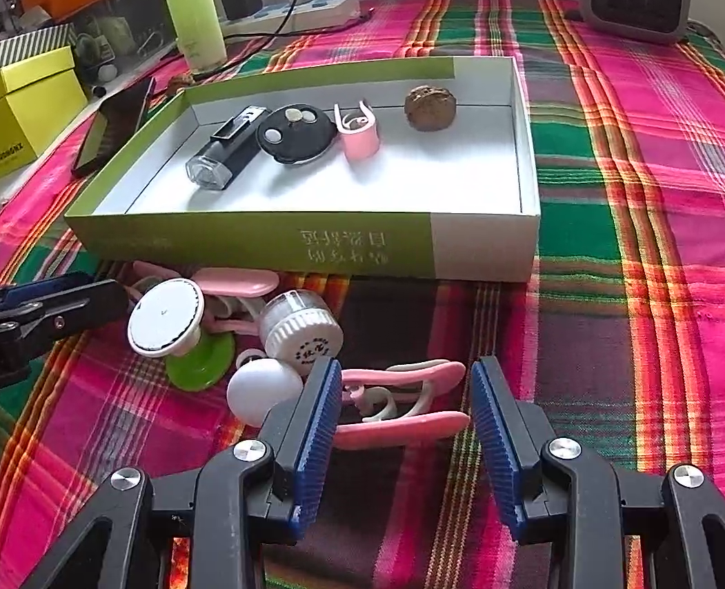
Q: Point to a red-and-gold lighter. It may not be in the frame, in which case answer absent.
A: absent
Q: Is the separation between the white ball and the camera under 8.1 centimetres? It may not be in the frame, in which case answer absent.
A: No
Q: Give me the depth of the white ribbed-lid jar. (Unit: centimetres) Just the number. It may not be in the frame, in which case answer absent.
A: 13.6
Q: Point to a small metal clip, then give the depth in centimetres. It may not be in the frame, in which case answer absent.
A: absent
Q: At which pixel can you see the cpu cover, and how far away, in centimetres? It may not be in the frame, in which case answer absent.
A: absent
